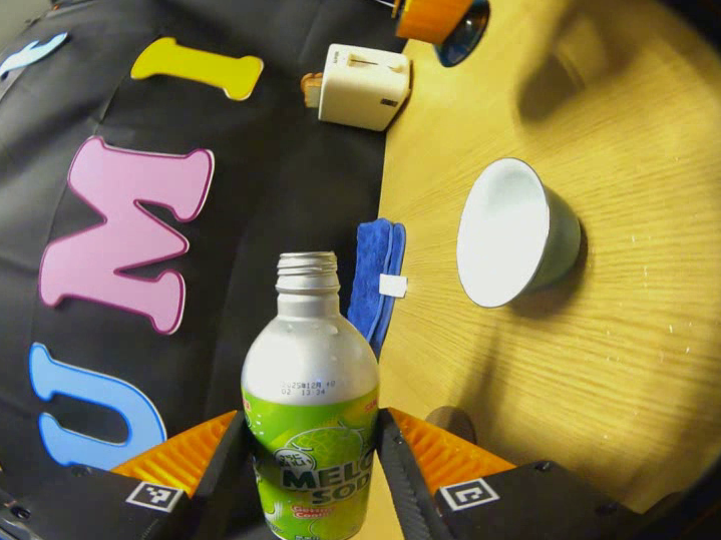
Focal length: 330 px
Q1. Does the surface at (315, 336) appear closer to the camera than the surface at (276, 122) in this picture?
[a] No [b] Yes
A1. [b] Yes

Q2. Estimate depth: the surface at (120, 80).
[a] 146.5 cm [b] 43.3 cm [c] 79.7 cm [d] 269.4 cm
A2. [b] 43.3 cm

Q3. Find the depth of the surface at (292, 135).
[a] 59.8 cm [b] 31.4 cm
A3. [a] 59.8 cm

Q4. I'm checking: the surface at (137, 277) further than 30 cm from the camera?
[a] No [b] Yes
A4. [b] Yes

